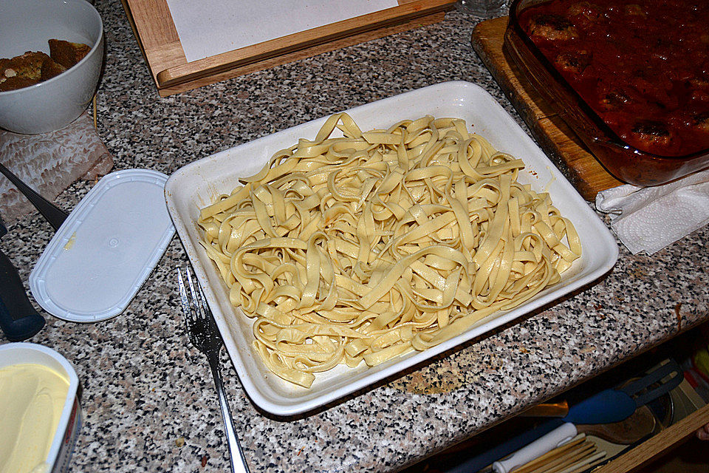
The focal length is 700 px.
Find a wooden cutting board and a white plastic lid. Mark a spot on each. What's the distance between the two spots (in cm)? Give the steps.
Wooden cutting board: at (540, 114), depth ≈ 69.7 cm
White plastic lid: at (105, 247), depth ≈ 60.8 cm
Gap across the image ≈ 42.0 cm
Depth gap = 69.7 - 60.8 = 8.9 cm
Distance = √(gap across the image² + depth gap²) = √(42.0² + 8.9²) = 42.9 cm
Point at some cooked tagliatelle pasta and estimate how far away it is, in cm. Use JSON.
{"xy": [382, 244], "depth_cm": 61.2}
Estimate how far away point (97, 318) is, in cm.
57.8
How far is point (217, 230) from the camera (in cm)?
60.0
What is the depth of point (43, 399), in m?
0.512
